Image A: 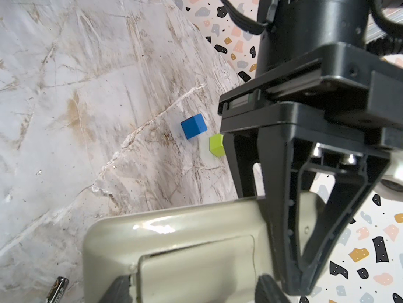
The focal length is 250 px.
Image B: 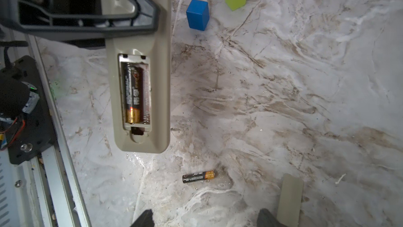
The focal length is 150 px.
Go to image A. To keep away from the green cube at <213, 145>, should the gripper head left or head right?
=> left
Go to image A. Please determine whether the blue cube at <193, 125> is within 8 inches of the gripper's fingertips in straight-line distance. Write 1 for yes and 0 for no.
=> 0
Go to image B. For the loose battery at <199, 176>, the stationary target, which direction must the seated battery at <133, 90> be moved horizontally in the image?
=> right
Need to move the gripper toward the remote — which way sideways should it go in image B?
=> left
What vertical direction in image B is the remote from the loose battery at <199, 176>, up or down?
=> up
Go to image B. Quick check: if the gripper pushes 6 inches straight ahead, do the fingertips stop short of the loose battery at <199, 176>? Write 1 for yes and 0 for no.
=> 0
